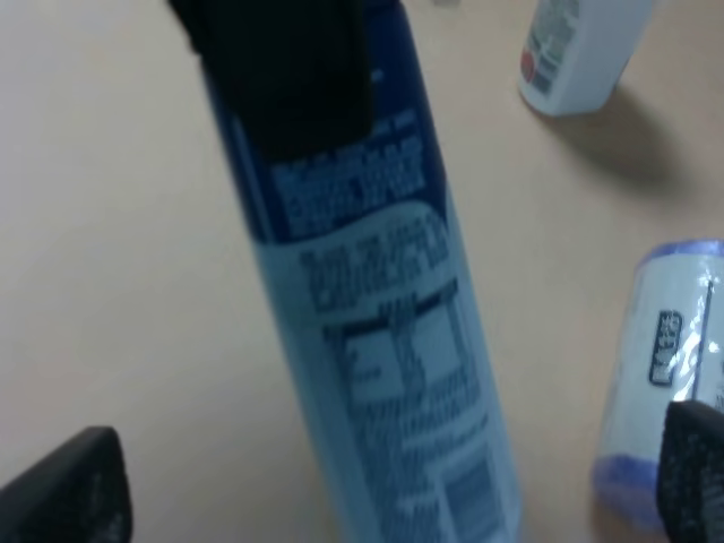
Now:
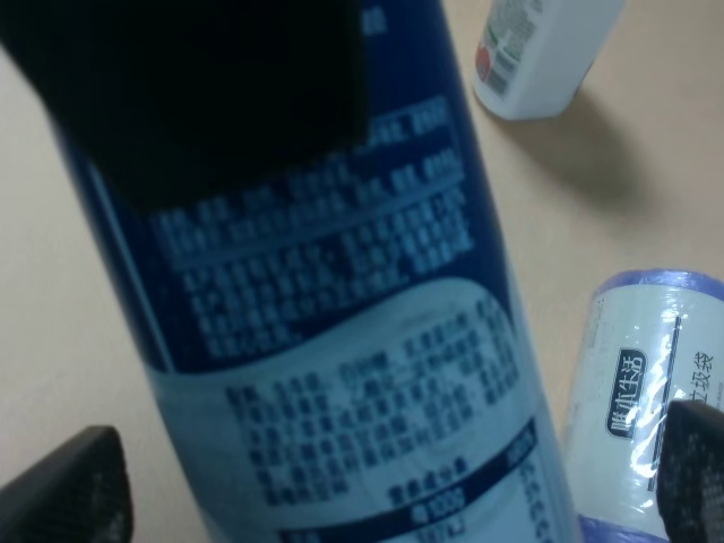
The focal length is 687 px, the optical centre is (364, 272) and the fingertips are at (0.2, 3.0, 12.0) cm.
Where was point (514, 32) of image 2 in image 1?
[555, 37]
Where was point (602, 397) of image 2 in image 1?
[643, 354]
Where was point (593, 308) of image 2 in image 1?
[635, 279]
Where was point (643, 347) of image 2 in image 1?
[679, 308]
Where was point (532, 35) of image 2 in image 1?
[571, 39]
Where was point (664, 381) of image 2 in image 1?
[699, 338]
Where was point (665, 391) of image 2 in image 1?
[700, 346]
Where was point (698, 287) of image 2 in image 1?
out of view
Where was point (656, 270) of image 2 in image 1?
[690, 242]
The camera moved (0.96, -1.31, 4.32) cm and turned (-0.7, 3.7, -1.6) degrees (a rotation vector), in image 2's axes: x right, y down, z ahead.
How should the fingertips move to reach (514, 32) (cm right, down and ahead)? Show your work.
Match in image 1: (555, 37)
Lens distortion: small
With the camera's turn undone = (555, 37) rotated by (0.7, -3.7, 1.6) degrees = (515, 36)
Parallax in y = 36 - 32 = 4 px, too small to triangulate
Depth by eye ≈ 32.8 cm
Right of the camera = (x - centre x) · depth / focal length = (514 - 364) · 32.8 / 687 = 7.2 cm
Down from the camera = (y - centre y) · depth / focal length = (32 - 272) · 32.8 / 687 = -11.5 cm
From the fingertips = (right, down, depth) - fingertips = (7.2, -11.5, 32.8) - (0.2, 3.0, 12.0) = (7.0, -14.5, 20.8) cm
Between the fingers? no
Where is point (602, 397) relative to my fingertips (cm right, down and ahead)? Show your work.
Match in image 1: (643, 354)
Lens distortion: small
With the camera's turn undone = (643, 354) rotated by (0.7, -3.7, 1.6) degrees = (590, 351)
Parallax in y = 351 - 397 = -46 px
Pixels from centre = 351 - 272 = 79 px
Depth = (focal length · move down - pixels from centre · move ahead) / parallax = (687 · (-1.31) - 79 · 4.32) / (-46) = (-899.97 - 341.28) / (-46) = -1241.25 / (-46) = 27.0 cm
Right of the camera = (x - centre x) · depth / focal length = (602 - 364) · 27.0 / 687 = 9.4 cm
Down from the camera = (y - centre y) · depth / focal length = (397 - 272) · 27.0 / 687 = 4.9 cm
From the fingertips = (right, down, depth) - fingertips = (9.4, 4.9, 27.0) - (0.2, 3.0, 12.0) = (9.2, 1.9, 15.0) cm
Between the fingers? no
